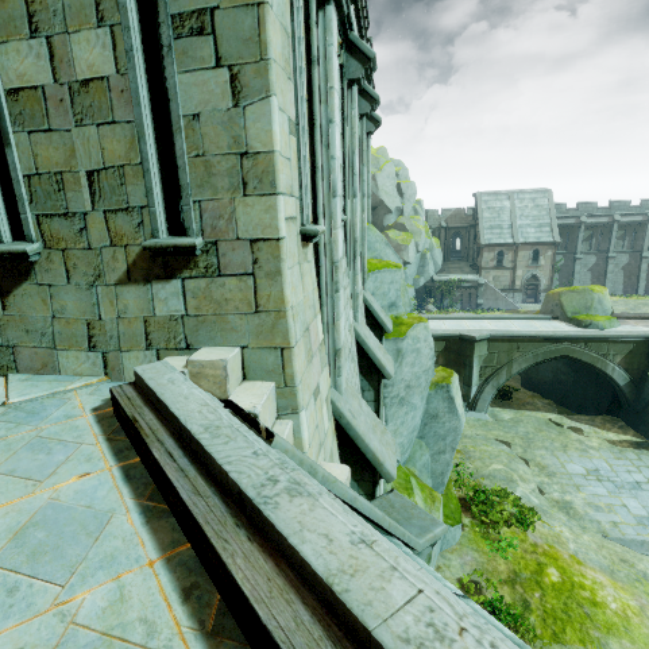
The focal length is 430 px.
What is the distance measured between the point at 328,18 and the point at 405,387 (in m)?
10.0

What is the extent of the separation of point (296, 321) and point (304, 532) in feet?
7.95

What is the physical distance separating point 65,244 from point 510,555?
1553 centimetres

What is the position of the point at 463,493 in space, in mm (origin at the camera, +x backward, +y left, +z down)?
(-17512, -5533, 6784)

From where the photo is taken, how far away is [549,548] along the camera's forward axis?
14446 mm

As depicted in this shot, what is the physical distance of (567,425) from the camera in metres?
24.1

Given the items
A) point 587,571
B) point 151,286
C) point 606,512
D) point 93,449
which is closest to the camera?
point 93,449

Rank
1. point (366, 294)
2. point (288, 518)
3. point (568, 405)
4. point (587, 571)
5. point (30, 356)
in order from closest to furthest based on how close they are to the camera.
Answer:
point (288, 518) → point (30, 356) → point (366, 294) → point (587, 571) → point (568, 405)

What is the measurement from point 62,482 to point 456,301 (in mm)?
53914

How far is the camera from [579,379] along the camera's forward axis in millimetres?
25092

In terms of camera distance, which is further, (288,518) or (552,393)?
(552,393)

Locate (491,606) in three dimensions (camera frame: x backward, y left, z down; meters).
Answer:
(-12.33, -4.70, 7.99)

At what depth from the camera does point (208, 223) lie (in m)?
3.59

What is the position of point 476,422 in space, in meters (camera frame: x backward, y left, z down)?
(-24.52, -8.46, 5.53)

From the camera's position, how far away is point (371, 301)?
469 inches

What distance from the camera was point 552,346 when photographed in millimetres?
23598

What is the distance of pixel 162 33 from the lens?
3.21 m

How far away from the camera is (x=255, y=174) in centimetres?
343

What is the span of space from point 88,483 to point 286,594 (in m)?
1.65

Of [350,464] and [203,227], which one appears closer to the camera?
[203,227]

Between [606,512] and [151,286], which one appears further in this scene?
[606,512]

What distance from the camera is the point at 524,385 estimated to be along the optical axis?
94.4 feet

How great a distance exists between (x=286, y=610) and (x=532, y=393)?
1173 inches
